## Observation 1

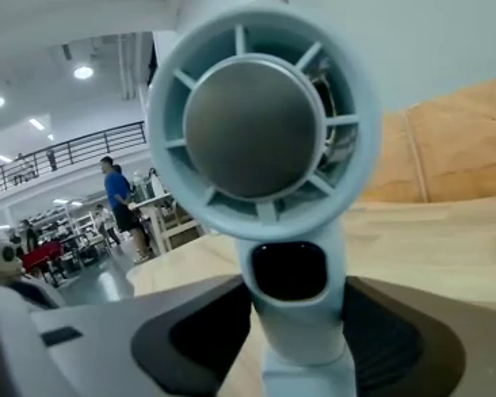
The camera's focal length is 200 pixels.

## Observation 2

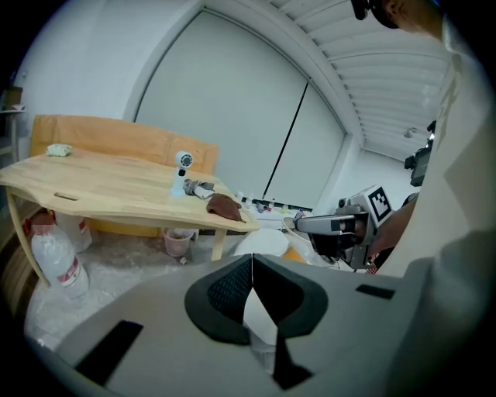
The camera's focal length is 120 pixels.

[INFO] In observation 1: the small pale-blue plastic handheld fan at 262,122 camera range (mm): 57
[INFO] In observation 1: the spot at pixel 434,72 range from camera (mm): 429
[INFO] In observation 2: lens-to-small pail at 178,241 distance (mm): 824
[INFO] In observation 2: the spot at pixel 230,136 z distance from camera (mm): 1192
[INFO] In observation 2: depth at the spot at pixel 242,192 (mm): 1544
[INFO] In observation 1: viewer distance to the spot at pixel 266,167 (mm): 60
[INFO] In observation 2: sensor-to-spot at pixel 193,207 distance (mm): 404
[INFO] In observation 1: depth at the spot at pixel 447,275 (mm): 196
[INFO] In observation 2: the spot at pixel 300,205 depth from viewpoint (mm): 2312
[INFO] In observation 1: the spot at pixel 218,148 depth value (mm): 64
